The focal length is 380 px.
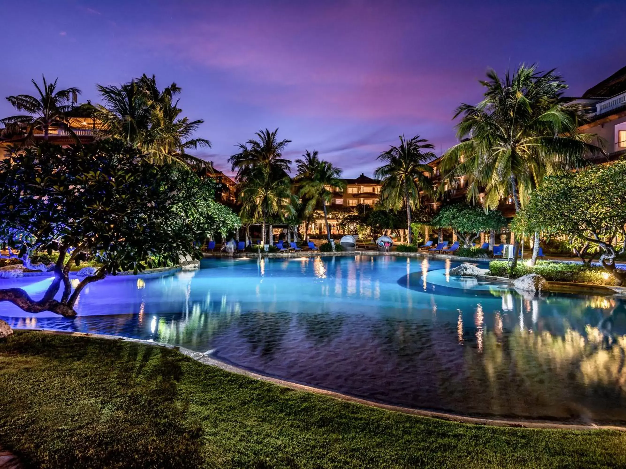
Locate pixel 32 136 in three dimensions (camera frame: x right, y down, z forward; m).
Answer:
(-14.60, -5.10, 19.37)

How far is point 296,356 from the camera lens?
22.5 ft

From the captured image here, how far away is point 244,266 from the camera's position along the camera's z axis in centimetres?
2392

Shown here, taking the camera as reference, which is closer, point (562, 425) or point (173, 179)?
point (562, 425)

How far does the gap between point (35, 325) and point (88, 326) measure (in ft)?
4.40

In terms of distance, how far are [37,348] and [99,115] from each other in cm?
1570

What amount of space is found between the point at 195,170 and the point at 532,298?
19.1 m

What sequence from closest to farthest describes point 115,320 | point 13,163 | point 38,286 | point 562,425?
1. point 562,425
2. point 13,163
3. point 115,320
4. point 38,286

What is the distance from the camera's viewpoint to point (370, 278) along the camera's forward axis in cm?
1825

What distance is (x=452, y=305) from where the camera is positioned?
11741 millimetres

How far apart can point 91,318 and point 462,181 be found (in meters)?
41.7

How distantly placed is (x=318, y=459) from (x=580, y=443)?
2456mm

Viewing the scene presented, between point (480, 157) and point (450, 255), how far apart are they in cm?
1229

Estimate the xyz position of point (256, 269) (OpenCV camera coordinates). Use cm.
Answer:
(-332, 204, 2208)

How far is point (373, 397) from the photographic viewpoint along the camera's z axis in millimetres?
5185

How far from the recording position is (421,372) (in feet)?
20.1

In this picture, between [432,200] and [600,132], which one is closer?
[600,132]

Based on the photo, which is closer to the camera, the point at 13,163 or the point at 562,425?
the point at 562,425

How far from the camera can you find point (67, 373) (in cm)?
504

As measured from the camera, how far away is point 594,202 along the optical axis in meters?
12.8

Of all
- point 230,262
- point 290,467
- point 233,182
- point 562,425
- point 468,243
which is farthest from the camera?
point 233,182

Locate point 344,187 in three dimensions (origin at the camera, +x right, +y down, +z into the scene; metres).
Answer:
(3.16, -4.71, 38.64)

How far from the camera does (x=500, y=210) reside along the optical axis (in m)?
31.1
